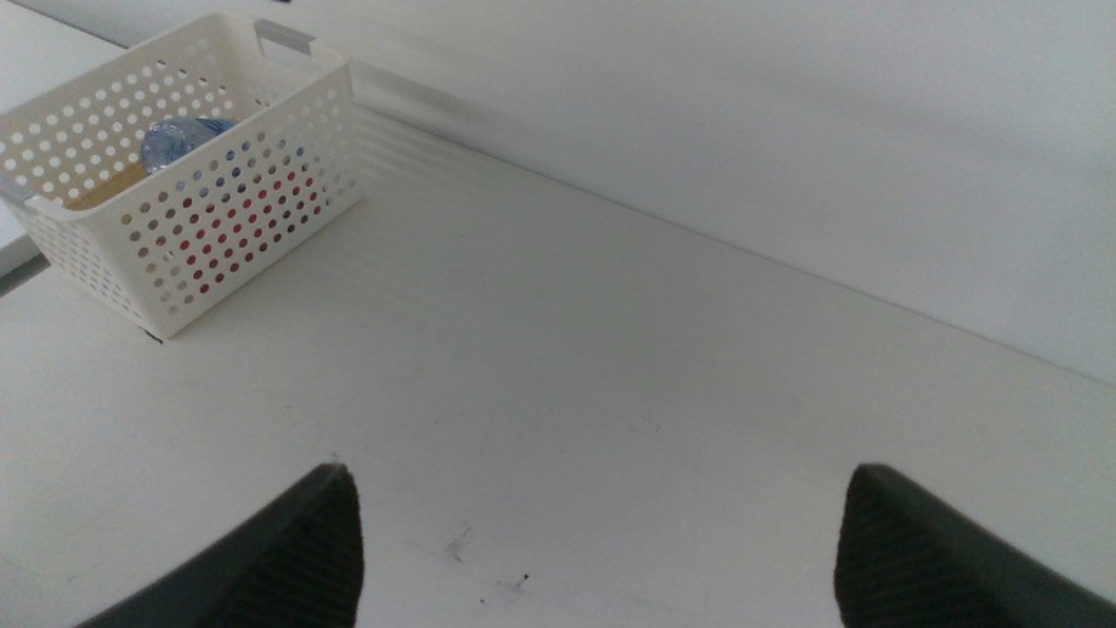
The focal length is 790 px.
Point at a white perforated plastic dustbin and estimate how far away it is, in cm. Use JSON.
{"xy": [161, 250], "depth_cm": 58.9}
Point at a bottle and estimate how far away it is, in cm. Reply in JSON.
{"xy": [176, 136], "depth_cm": 64.7}
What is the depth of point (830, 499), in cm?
53.9
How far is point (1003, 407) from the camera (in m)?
0.59
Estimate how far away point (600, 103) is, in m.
0.71
